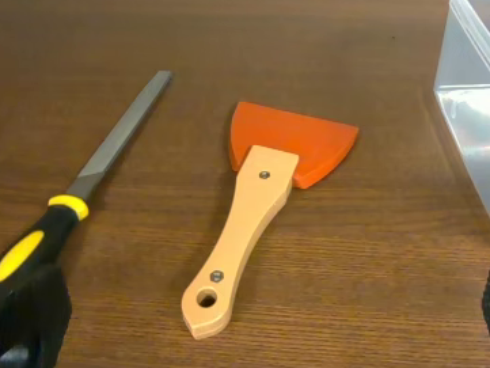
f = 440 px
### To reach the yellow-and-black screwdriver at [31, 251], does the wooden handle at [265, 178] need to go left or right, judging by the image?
Left.

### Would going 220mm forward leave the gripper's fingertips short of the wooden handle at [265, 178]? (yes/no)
No.

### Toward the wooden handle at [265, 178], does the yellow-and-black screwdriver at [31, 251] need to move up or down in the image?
Up.

